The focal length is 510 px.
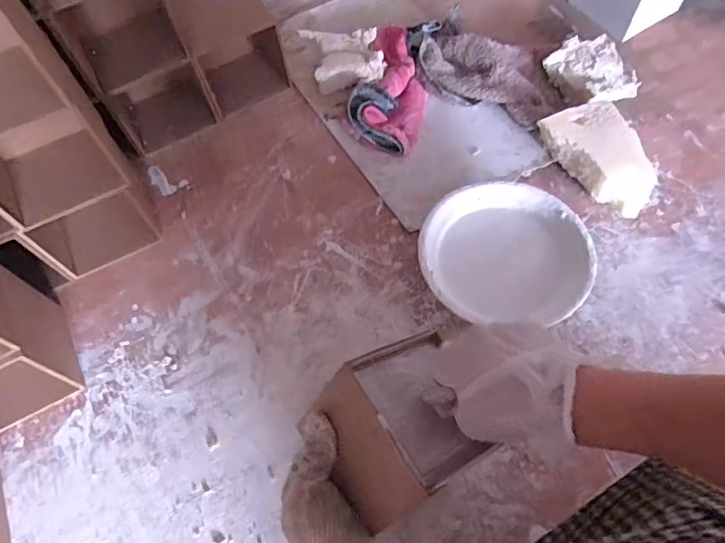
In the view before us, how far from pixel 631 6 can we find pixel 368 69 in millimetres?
381

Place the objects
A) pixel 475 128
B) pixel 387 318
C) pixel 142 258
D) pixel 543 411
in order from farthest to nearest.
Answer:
pixel 475 128 → pixel 142 258 → pixel 387 318 → pixel 543 411

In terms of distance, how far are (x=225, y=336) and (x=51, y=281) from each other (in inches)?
9.09

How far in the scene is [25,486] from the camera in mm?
497

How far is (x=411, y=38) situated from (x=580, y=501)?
607 millimetres

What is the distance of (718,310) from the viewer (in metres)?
0.546

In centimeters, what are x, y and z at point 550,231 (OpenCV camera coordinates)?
(21.0, -4.5, 56.5)

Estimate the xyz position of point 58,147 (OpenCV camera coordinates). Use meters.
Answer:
(-0.329, -0.134, 0.549)

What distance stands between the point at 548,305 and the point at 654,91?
351 millimetres

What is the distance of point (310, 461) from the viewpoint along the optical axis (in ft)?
1.298

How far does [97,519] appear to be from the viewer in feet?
1.573

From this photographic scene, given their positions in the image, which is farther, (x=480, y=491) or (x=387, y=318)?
(x=387, y=318)

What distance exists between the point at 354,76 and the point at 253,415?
440 millimetres

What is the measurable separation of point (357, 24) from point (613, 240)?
48.1cm

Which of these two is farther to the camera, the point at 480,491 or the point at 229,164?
the point at 229,164

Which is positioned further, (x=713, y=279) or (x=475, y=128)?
(x=475, y=128)

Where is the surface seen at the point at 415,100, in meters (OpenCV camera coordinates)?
(0.070, -0.227, 0.674)

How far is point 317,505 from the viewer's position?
38.2cm

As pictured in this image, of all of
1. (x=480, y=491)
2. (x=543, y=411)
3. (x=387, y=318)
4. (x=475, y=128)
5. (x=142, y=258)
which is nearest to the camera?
(x=543, y=411)

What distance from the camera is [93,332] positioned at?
567 mm

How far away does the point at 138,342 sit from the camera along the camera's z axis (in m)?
0.560

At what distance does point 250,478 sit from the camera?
1.608 feet

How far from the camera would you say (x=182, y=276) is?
59.5 cm
